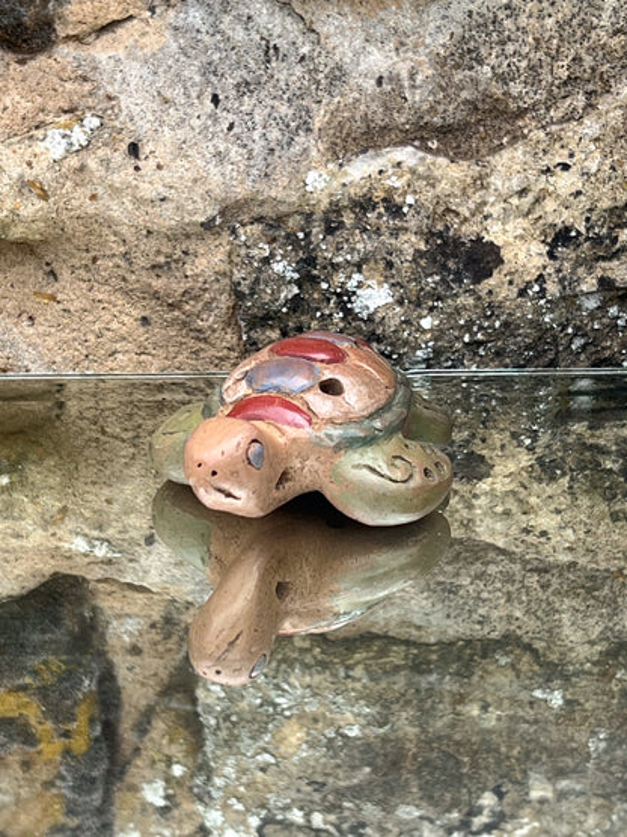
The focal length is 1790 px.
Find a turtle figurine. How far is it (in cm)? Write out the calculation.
Pixel: (312, 435)
Endpoints: (159, 432), (448, 438)
Span in pixels = sqrt((448 - 159)^2 + (438 - 432)^2) = 289 px
True span ≈ 8.0 cm
Distance from the camera = focal length * true span / span in pixels = 1790 * 8.0 / 289 = 49.6 cm
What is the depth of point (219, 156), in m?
0.59
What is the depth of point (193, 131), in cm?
59.1
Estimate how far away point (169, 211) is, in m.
0.60
